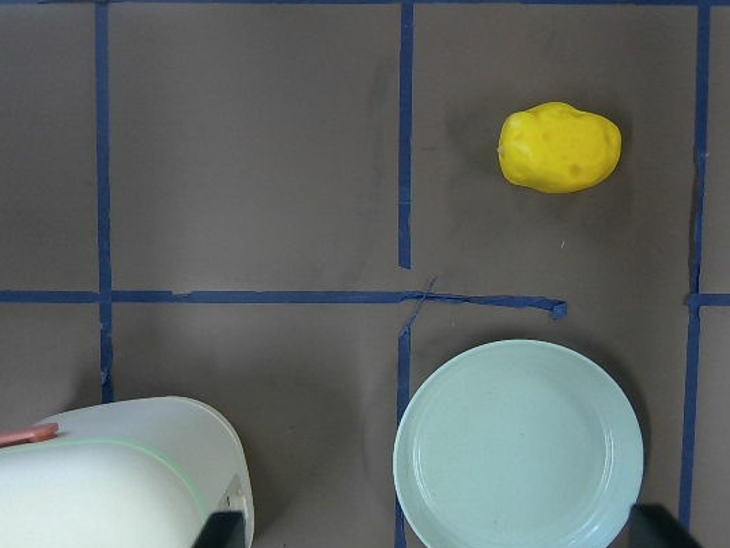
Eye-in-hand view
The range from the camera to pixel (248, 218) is 52.0 centimetres.
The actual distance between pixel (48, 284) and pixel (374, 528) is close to 33.8 centimetres.
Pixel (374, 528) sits 52.8 centimetres from the camera.
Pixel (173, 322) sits 52.6 centimetres from the camera.
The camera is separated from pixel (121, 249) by 52.5 centimetres.
